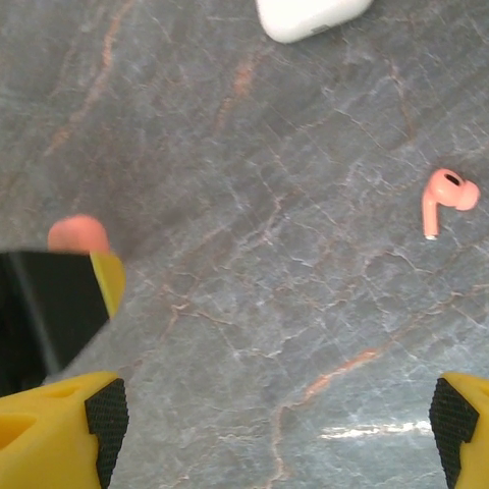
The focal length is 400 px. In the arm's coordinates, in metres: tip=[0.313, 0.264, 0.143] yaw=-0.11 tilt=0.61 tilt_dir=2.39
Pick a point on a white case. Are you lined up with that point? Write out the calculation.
White case: at (309, 15)
Spot straight below the gripper: (398, 288)
Offset right in the image ≈ -0.040 m
Offset up in the image ≈ 0.132 m
Image right, in the arm's axes = (cos(yaw), sin(yaw)) = (cos(-0.11), sin(-0.11)) = (0.994, -0.110)
Image up, in the arm's axes = (-sin(yaw), cos(yaw)) = (0.110, 0.994)
Move = offset right × image right + offset up × image up = -0.040 × (0.994, -0.110) + 0.132 × (0.110, 0.994) = (-0.025, 0.136) m
Goal = tip + move = (0.313, 0.264) + (-0.025, 0.136) = (0.288, 0.400) m
Distance to move = √((-0.025)² + 0.136²) = 0.138 m
Lined up (within 0.02 m)? 0.138 ≥ 0.02, so no
